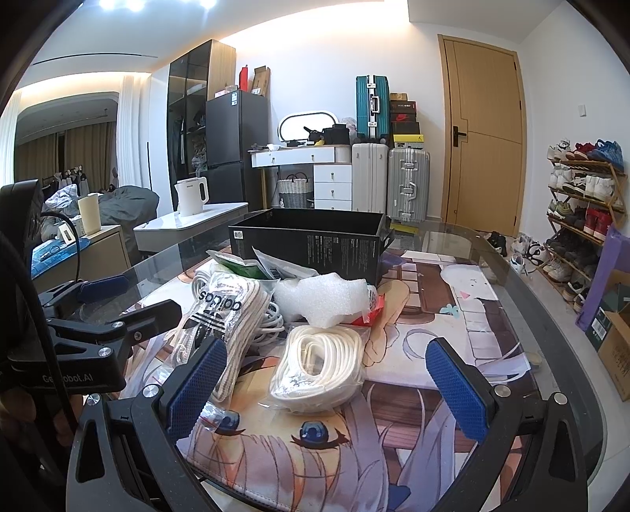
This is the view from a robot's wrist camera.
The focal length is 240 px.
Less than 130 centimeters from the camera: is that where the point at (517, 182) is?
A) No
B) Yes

A)

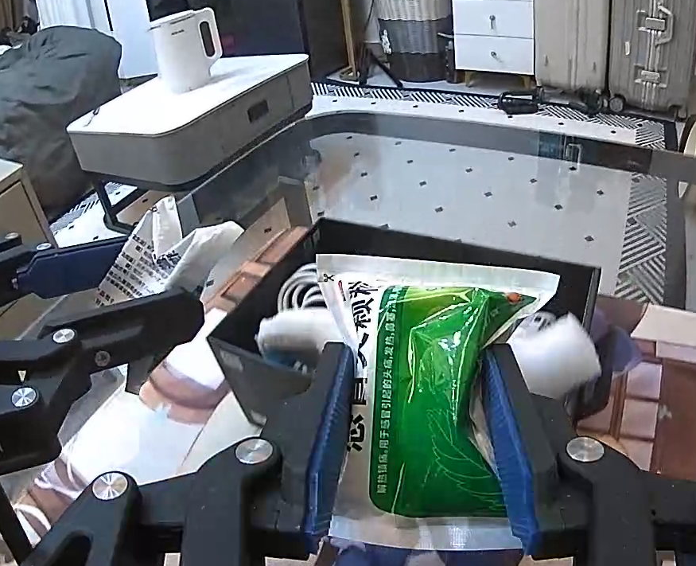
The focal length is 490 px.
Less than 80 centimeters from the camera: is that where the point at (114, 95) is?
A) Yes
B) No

B)

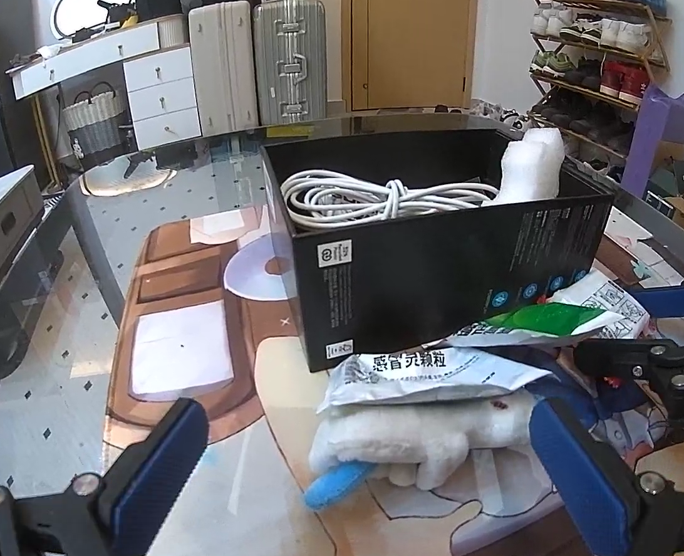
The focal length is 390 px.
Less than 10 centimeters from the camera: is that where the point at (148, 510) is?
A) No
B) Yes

B)

